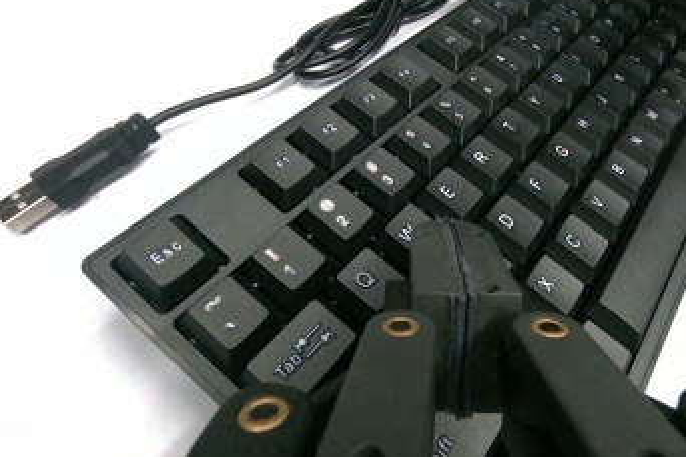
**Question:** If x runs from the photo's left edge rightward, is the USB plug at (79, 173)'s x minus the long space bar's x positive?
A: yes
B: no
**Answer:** B: no

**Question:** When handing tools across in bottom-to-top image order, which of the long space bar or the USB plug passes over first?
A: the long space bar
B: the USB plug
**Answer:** A: the long space bar

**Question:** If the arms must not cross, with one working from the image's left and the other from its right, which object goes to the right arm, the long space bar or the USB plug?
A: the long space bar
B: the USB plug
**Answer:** A: the long space bar

